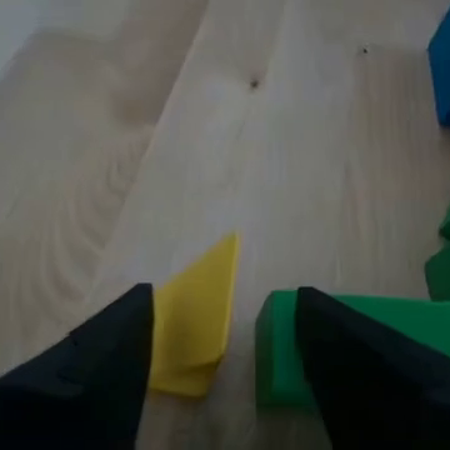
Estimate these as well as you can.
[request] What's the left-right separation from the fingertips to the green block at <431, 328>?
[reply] 2.2 inches right
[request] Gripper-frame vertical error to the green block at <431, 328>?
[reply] 0.4 inches down
